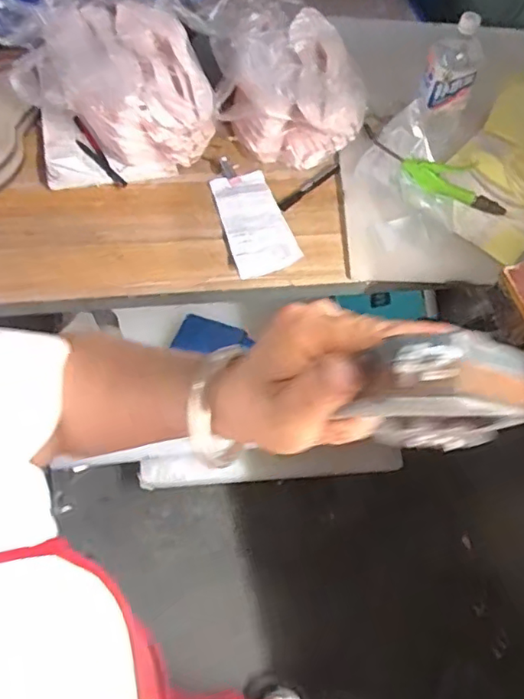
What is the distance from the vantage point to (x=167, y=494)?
1268mm

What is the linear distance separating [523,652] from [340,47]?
1.259m

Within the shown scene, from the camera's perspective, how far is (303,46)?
923mm

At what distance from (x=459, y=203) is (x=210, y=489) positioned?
2.636 feet

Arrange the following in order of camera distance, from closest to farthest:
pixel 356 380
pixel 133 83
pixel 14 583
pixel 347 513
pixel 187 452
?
pixel 356 380 < pixel 14 583 < pixel 133 83 < pixel 187 452 < pixel 347 513

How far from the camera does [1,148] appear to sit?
84.2 centimetres

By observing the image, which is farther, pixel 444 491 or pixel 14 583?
pixel 444 491

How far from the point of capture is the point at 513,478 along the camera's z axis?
1.308 meters

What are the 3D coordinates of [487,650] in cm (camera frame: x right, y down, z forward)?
(47.7, 63.2, 123.5)

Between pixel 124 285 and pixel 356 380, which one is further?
pixel 124 285

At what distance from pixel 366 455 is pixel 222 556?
38.2 cm

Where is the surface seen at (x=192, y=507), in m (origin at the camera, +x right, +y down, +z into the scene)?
(-0.152, 0.344, 1.290)

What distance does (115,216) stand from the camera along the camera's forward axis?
2.889 ft

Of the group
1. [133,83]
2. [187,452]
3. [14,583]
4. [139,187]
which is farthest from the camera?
[187,452]

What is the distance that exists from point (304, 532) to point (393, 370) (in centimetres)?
119.1

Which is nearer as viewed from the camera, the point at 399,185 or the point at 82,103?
the point at 82,103

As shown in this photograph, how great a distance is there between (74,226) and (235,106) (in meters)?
0.313

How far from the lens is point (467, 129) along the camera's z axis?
103.2cm

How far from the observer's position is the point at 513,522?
1302 mm

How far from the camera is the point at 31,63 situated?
0.852 m

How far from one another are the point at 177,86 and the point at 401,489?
97.8 cm

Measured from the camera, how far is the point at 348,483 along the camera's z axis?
1.336m

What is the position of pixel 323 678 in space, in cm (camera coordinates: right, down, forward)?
(12.9, 67.4, 122.2)
